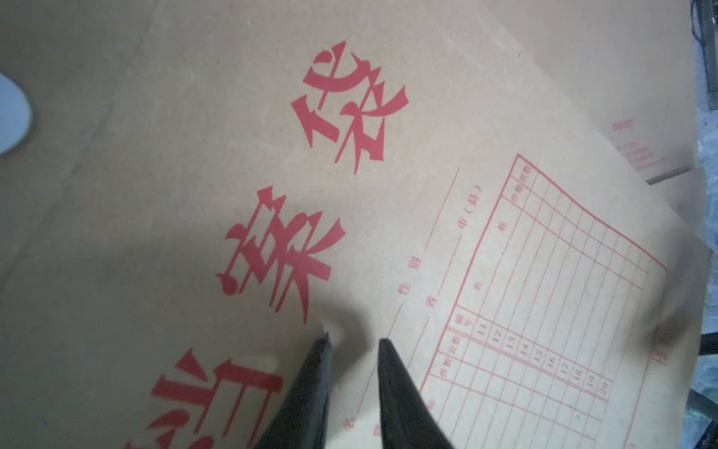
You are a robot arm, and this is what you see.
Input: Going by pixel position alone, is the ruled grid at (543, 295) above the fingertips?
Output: yes
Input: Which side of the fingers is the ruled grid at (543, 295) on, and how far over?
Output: 98 mm right
